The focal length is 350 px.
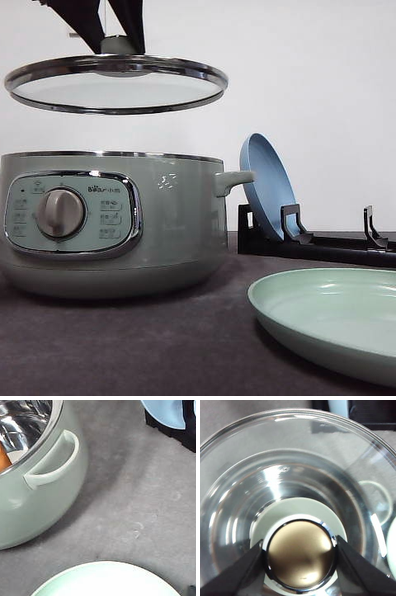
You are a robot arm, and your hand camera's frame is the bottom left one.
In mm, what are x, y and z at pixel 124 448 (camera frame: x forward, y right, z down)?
(520, 38, -72)

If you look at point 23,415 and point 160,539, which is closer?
point 160,539

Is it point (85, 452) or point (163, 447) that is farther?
point (163, 447)

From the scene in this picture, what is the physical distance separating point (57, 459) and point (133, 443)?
0.176 meters

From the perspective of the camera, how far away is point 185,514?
43.4 centimetres

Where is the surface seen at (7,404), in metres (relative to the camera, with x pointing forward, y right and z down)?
(0.479, -0.123, -0.126)

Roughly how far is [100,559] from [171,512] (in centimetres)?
10.6

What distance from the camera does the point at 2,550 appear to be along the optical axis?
0.455 metres

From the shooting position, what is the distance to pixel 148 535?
427 mm

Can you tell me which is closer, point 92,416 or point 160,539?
point 160,539

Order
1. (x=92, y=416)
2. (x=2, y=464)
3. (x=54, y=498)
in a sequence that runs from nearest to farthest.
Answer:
1. (x=54, y=498)
2. (x=2, y=464)
3. (x=92, y=416)

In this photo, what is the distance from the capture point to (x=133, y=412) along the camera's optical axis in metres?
0.562

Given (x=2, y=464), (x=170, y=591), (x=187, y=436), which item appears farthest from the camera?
(x=187, y=436)

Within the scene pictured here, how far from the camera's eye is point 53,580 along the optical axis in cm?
38.8

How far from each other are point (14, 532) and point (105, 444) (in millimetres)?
206

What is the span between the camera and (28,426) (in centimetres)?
49.5

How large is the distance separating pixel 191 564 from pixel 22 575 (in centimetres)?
20.2

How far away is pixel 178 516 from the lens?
0.434 metres

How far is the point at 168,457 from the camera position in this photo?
0.493 metres

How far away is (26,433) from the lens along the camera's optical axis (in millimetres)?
499

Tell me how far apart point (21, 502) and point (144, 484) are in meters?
0.177

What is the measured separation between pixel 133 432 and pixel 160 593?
0.857 feet

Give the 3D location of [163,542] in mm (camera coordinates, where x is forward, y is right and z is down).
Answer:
(418, 76, 52)
